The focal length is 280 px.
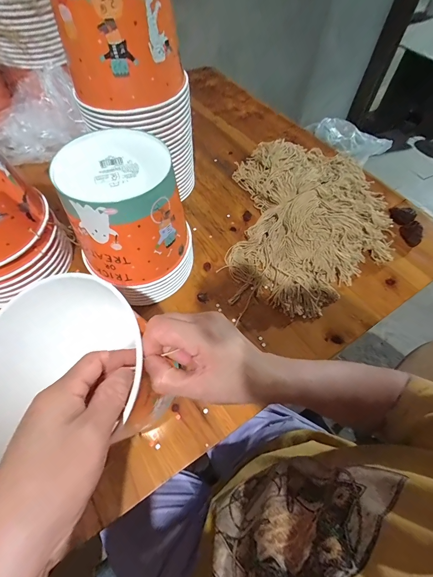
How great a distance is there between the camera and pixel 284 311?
0.411m

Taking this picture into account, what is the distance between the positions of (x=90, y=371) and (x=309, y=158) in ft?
1.774

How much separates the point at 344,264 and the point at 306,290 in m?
0.079

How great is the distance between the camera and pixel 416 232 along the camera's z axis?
0.470 metres

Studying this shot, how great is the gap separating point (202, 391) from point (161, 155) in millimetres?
261

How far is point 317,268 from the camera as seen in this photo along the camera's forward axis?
0.429 meters

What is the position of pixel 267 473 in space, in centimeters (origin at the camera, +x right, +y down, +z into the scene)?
(6.5, 23.6, 35.4)

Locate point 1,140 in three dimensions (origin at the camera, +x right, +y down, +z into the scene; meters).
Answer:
(-0.425, -0.293, 0.550)

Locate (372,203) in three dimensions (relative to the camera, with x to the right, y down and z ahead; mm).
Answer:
(295, -161, 525)

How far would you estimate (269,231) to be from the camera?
0.467 metres

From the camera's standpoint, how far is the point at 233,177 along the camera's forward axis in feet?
1.854

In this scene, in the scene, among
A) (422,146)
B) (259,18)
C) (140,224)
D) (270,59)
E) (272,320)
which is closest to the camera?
(140,224)

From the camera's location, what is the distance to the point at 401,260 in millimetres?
461

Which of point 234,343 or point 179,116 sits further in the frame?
point 179,116

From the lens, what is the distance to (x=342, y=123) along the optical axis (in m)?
1.111

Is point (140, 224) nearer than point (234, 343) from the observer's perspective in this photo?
No

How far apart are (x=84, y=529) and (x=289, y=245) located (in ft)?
1.425

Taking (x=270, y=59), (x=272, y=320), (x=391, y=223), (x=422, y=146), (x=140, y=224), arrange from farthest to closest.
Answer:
1. (x=422, y=146)
2. (x=270, y=59)
3. (x=391, y=223)
4. (x=272, y=320)
5. (x=140, y=224)

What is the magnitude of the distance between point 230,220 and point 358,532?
17.14 inches

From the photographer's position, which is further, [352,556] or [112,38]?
[112,38]

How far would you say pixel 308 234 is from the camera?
43.5 cm

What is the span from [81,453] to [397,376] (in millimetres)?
335

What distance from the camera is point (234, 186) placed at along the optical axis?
1.817 ft
